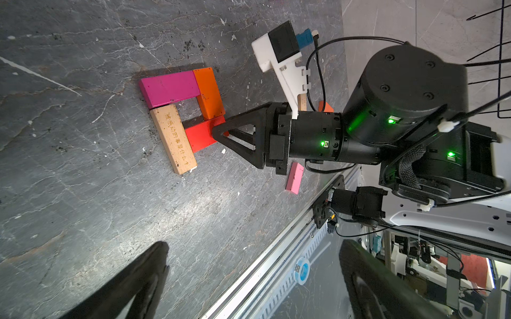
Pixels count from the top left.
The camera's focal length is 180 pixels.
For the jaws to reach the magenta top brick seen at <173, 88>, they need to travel 0.093m to the left, 0.057m up and 0.151m forward.
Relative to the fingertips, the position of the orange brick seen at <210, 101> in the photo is higher.
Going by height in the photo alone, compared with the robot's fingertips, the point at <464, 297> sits lower.
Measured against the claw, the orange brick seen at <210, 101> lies left.
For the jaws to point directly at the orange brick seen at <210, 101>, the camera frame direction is up.
